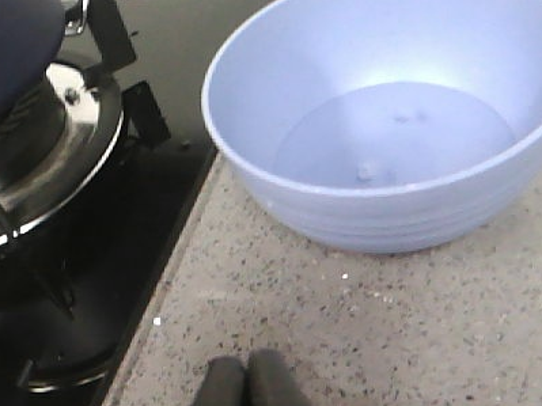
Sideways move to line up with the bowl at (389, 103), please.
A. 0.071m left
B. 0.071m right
B
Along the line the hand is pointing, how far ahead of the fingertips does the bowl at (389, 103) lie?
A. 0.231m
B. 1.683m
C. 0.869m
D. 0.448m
A
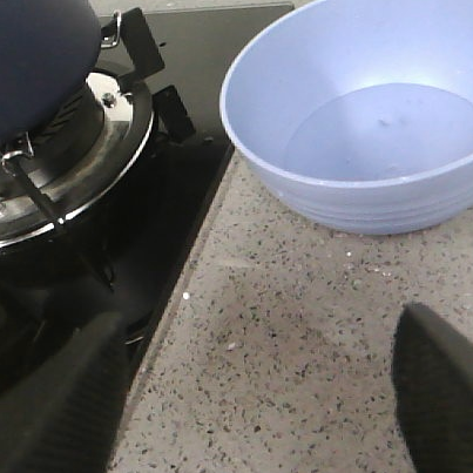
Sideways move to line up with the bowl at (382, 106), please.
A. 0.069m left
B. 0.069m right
B
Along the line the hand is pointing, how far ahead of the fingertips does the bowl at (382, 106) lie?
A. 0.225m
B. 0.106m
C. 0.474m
A
